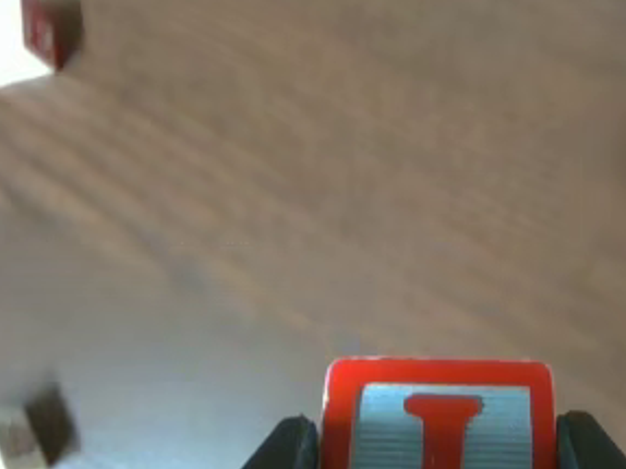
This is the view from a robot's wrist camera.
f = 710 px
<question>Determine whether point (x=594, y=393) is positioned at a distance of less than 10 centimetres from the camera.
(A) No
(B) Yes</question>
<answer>A</answer>
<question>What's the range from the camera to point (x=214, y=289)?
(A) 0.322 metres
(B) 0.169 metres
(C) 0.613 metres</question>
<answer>A</answer>
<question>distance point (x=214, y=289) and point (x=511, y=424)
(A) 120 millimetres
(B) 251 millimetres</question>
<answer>B</answer>
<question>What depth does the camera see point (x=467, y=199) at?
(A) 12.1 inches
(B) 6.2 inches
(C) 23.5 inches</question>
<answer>A</answer>
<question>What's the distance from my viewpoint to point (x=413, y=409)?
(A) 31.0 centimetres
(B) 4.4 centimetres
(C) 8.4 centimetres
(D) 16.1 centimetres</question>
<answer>C</answer>
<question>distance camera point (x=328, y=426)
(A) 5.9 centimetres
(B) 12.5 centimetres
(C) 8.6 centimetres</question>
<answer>C</answer>
